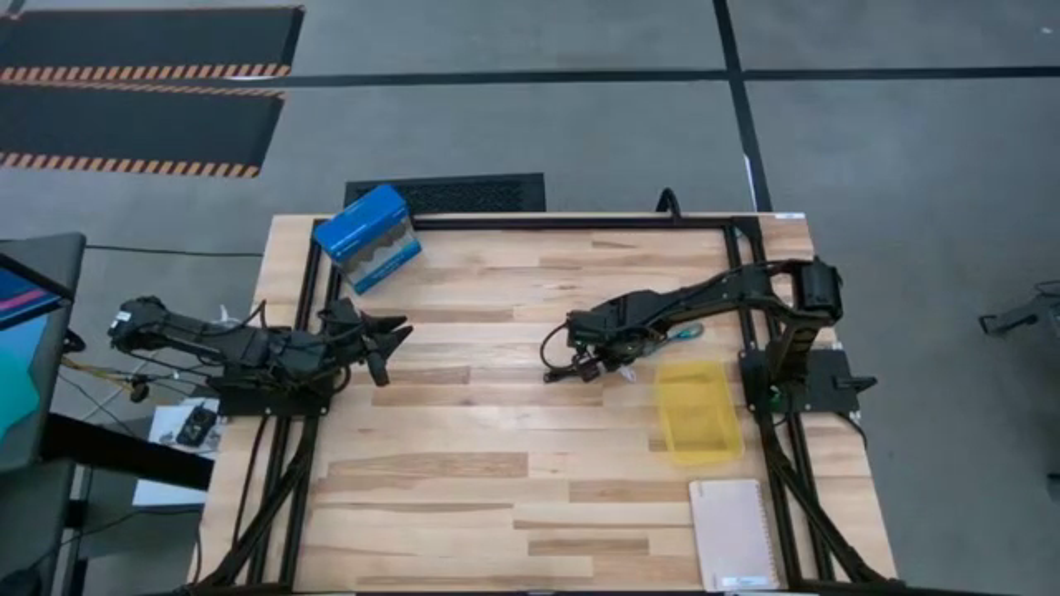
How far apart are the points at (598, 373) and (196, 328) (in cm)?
67.2
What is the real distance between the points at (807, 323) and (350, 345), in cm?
67.7
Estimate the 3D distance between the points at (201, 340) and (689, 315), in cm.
75.3
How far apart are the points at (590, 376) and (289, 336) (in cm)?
50.5
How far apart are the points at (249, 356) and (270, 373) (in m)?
0.050
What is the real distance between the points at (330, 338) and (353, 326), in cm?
5.6
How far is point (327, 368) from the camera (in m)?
0.856
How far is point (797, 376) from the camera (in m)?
0.894
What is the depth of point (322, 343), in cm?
85.8
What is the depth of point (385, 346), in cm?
90.4
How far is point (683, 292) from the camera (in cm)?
76.6
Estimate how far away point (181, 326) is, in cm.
83.2
